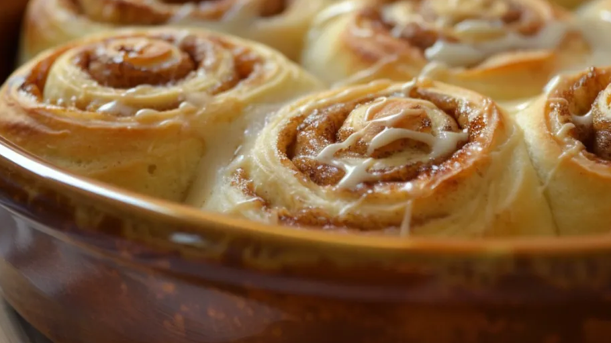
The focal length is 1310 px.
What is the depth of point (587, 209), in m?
0.335
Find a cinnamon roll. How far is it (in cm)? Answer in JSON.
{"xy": [388, 164], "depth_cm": 33.7}
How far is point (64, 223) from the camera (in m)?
0.298
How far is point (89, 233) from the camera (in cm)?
29.4
